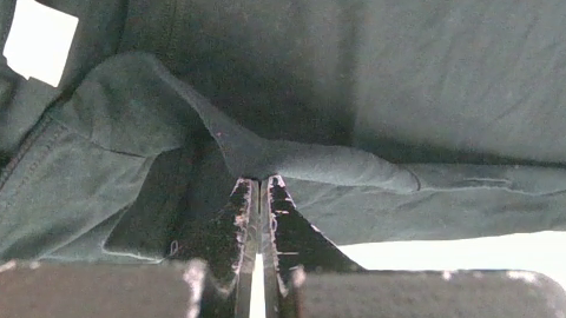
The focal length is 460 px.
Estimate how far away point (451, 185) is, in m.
0.386
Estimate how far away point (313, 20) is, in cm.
25.3
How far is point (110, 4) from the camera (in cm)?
19.6
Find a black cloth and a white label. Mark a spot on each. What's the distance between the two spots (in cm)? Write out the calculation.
Black cloth: pixel (447, 101), depth ≈ 34.5 cm
White label: pixel (41, 33), depth ≈ 18.4 cm
Gap across the image ≈ 23.1 cm
Depth gap = 34.5 - 18.4 = 16.1 cm
Distance = sqrt(gap across the image^2 + depth gap^2) = sqrt(23.1^2 + 16.1^2) = 28.2 cm
